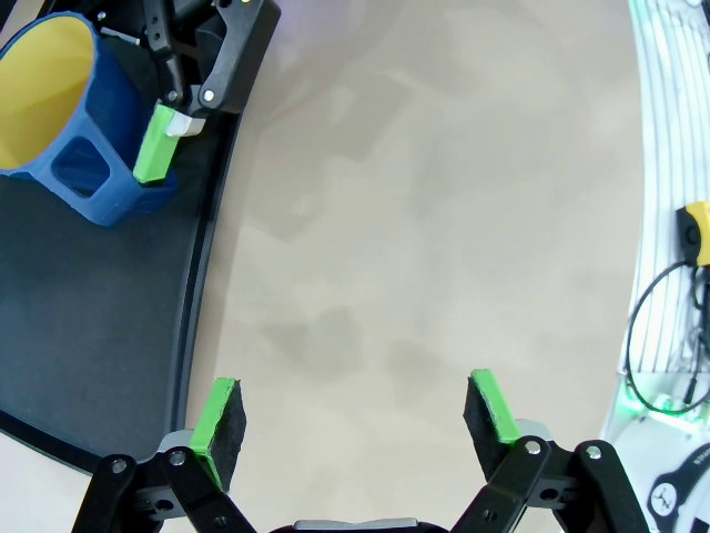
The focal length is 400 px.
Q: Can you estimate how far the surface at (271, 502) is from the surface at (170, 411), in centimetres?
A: Approximately 9.4 centimeters
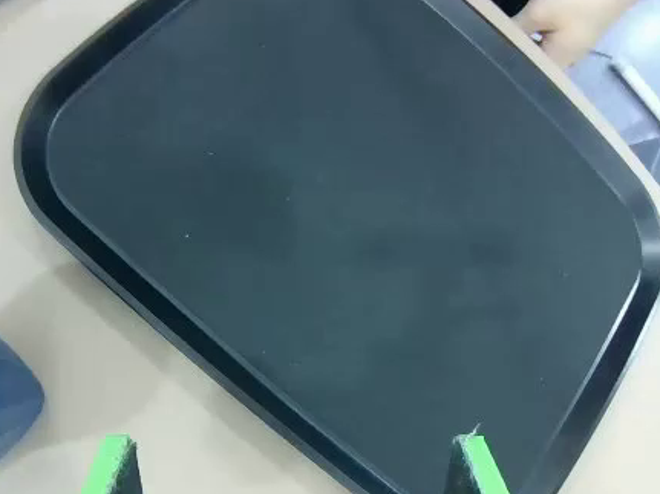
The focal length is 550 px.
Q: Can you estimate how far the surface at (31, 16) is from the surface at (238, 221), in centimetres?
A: Approximately 17.1 centimeters
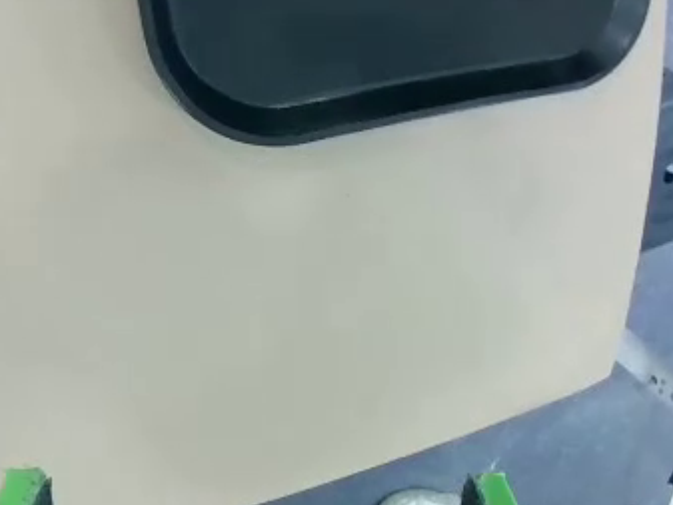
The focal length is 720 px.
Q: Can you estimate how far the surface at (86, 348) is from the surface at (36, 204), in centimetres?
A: Approximately 7.8 centimeters
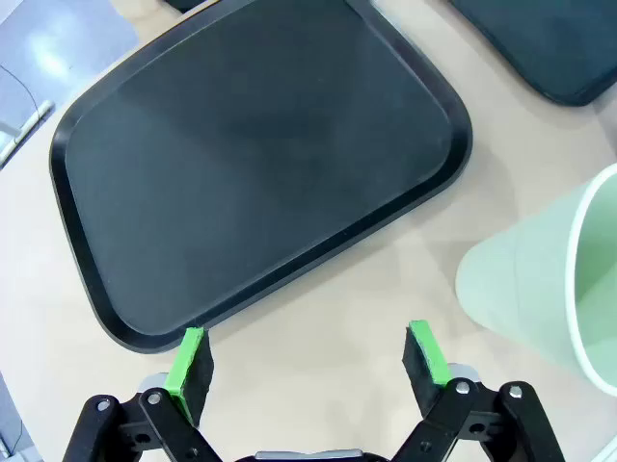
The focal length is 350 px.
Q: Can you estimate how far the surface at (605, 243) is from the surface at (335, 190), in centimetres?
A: Approximately 18.8 centimeters
